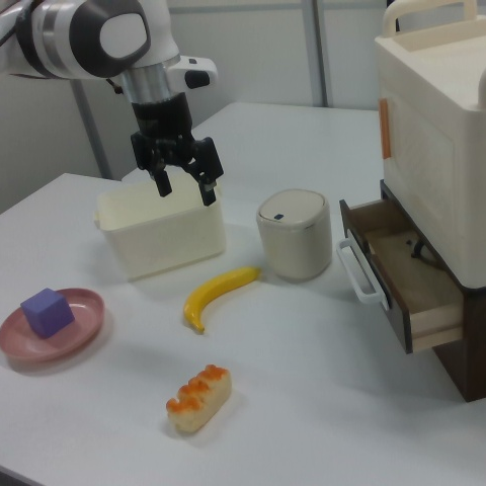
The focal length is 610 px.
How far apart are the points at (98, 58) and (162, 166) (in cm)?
25.9
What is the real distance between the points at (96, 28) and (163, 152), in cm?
23.3
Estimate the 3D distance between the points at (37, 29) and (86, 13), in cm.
6.7
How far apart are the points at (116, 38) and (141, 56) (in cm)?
6.7
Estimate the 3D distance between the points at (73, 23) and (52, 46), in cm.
4.1
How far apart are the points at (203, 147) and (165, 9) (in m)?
0.182
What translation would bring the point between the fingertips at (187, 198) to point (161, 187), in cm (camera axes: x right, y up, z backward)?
-4.3, 1.8, -0.9
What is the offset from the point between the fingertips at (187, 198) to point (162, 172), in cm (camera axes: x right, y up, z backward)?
-4.0, 4.1, -0.7
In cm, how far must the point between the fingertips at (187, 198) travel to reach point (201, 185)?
6.1
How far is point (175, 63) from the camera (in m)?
0.813
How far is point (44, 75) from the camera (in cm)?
75.9
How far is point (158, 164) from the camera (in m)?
0.916
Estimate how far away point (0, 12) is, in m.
0.740
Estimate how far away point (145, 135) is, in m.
0.855
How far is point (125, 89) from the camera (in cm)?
81.9
